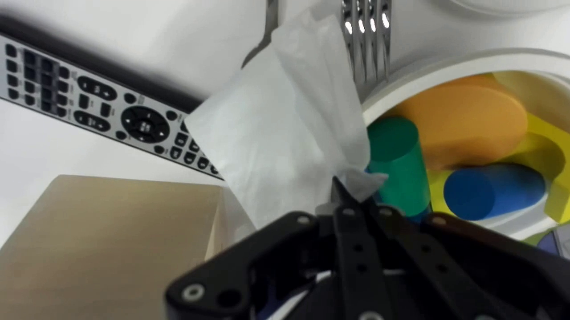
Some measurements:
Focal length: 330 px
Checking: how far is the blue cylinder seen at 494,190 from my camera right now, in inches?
7 in.

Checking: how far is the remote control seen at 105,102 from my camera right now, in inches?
8 in.

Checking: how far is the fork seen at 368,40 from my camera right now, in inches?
7 in.

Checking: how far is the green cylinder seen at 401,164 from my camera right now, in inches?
7 in.

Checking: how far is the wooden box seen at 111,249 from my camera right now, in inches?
9 in.

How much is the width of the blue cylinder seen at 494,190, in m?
0.03 m.

